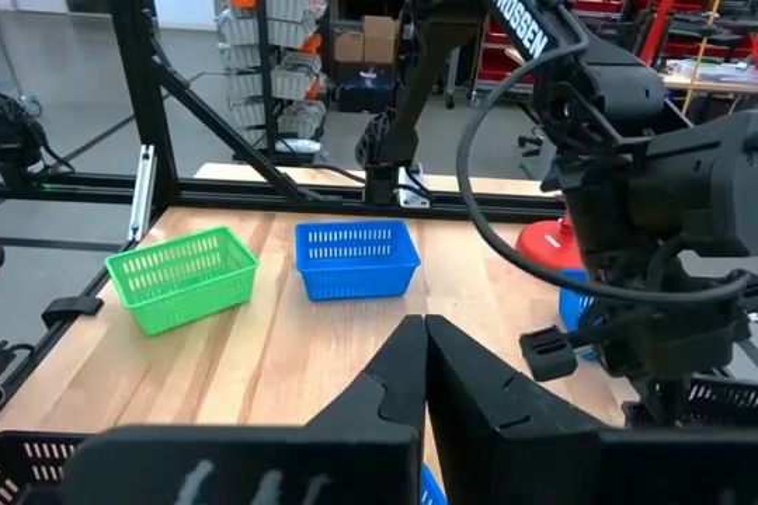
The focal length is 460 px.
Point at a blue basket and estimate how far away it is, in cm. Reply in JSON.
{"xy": [355, 254], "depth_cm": 64.6}
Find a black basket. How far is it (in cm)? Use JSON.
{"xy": [13, 474], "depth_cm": 34.9}
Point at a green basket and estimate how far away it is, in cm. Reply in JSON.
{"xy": [166, 275], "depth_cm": 57.9}
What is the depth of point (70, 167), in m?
0.796
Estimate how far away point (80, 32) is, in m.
5.078
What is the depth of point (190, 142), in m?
2.906
